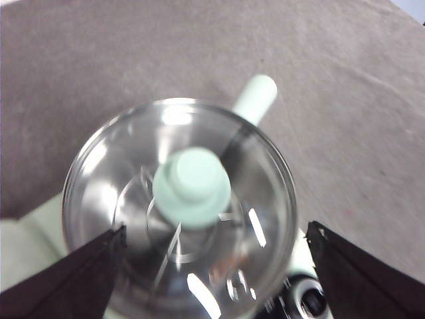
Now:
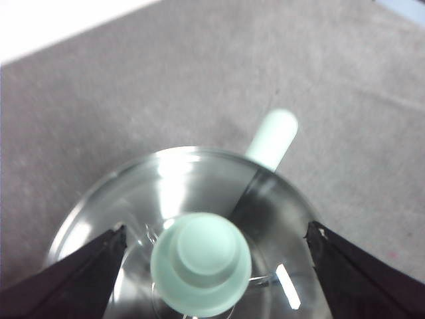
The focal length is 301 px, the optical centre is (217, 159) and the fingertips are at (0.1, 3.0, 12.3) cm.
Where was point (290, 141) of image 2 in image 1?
[269, 104]
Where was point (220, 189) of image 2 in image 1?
[208, 140]
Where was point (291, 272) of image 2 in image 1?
[260, 216]
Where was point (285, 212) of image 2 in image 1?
[263, 165]
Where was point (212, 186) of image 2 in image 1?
[201, 137]
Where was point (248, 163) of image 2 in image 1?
[234, 118]
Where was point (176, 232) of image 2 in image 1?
[175, 160]
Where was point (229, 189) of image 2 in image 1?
[215, 141]
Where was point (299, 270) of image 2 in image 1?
[267, 215]
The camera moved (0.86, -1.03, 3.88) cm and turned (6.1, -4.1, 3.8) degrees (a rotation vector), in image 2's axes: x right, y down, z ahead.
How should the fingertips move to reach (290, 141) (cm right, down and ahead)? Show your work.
Same point in image 1: (269, 104)
Lens distortion: small
With the camera's turn undone = (269, 104) rotated by (-6.1, 4.1, -3.8) degrees = (288, 132)
Parallax in y = 132 - 141 = -9 px, too small to triangulate
Estimated depth ≈ 27.0 cm
Right of the camera = (x - centre x) · depth / focal length = (290 - 217) · 27.0 / 301 = 6.5 cm
Down from the camera = (y - centre y) · depth / focal length = (141 - 159) · 27.0 / 301 = -1.6 cm
From the fingertips = (right, down, depth) - fingertips = (6.5, -1.6, 27.0) - (0.1, 3.0, 12.3) = (6.4, -4.6, 14.7) cm
Would closing now pinch that exact spot? no
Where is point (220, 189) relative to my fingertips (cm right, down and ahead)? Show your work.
Same point in image 1: (208, 140)
Lens distortion: small
With the camera's turn undone = (208, 140) rotated by (-6.1, 4.1, -3.8) degrees = (229, 172)
Parallax in y = 172 - 189 = -17 px
Pixels from centre = 172 - 159 = 13 px
Depth = (focal length · move down - pixels from centre · move ahead) / parallax = (301 · (-1.03) - 13 · 3.88) / (-17) = (-310.03 - 50.44) / (-17) = -360.47 / (-17) = 21.2 cm
Right of the camera = (x - centre x) · depth / focal length = (220 - 217) · 21.2 / 301 = 0.2 cm
Down from the camera = (y - centre y) · depth / focal length = (189 - 159) · 21.2 / 301 = 2.1 cm
From the fingertips = (right, down, depth) - fingertips = (0.2, 2.1, 21.2) - (0.1, 3.0, 12.3) = (0.1, -0.9, 8.9) cm
Would closing now pinch that exact spot? no
